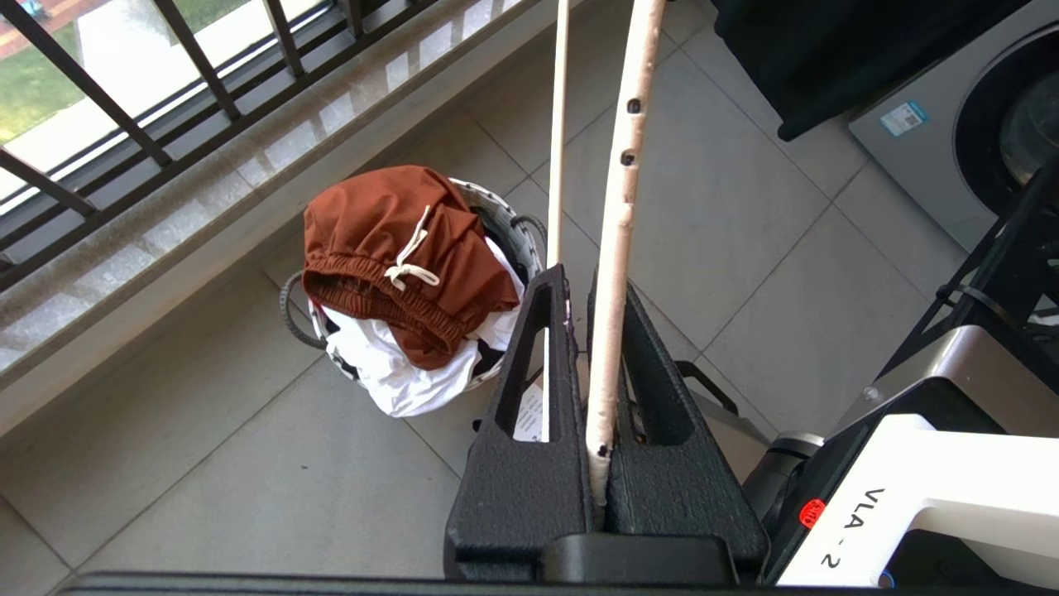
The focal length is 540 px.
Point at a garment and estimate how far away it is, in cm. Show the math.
Pixel: (402, 267)
Opposite edges: (335, 185), (463, 339)
Size in pixels = sqrt((463 - 335)^2 + (339 - 185)^2) = 200 px
Real size ≈ 29.1 cm
Depth = focal length * real size / size in pixels = 540 * 29.1 / 200 = 78.6 cm
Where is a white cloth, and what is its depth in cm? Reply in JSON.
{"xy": [409, 390], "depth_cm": 82.3}
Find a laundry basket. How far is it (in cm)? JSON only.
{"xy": [509, 226], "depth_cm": 94.2}
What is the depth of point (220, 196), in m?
0.901
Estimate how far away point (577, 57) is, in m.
1.407
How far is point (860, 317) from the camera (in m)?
1.446
